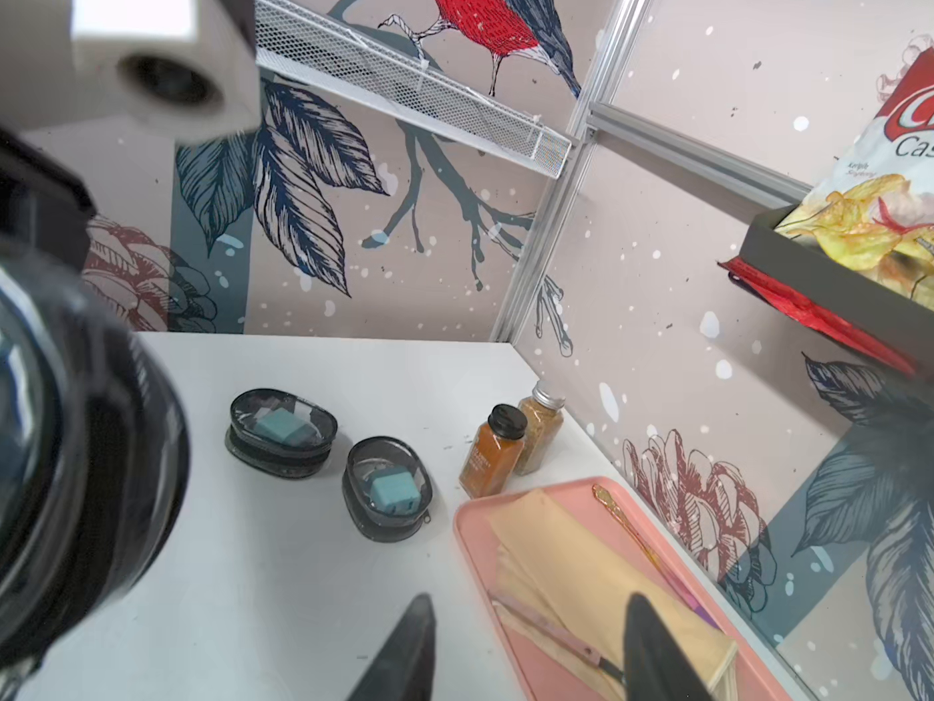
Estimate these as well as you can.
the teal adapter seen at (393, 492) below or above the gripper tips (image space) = Above.
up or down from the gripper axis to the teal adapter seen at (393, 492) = Down.
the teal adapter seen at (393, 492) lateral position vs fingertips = Left 13.7 centimeters.
